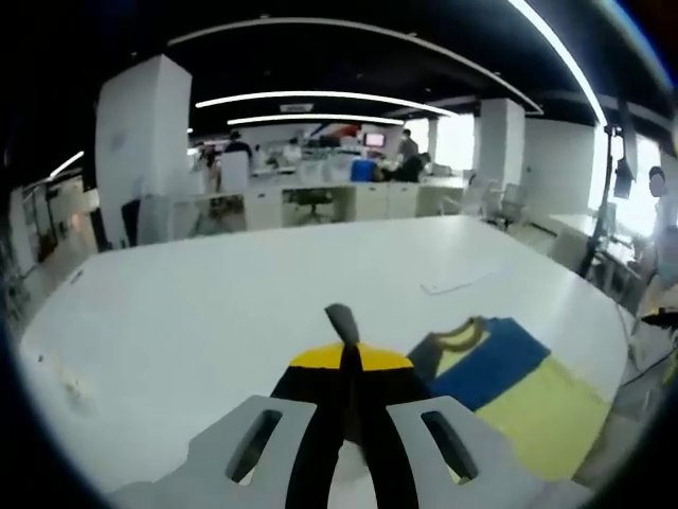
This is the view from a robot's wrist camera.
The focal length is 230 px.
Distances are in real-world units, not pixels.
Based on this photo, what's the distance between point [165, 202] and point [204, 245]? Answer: Straight-line distance, point [165, 202] to point [204, 245]: 0.475 meters.
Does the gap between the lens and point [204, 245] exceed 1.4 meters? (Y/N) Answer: N
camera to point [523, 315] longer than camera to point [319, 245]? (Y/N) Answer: N
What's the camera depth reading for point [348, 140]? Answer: The camera is separated from point [348, 140] by 5.822 meters.
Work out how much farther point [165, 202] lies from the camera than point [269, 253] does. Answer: Point [165, 202] sits deeper in the scene than point [269, 253], by 0.161 meters.
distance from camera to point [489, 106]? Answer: The image puts point [489, 106] at a depth of 3.146 meters.
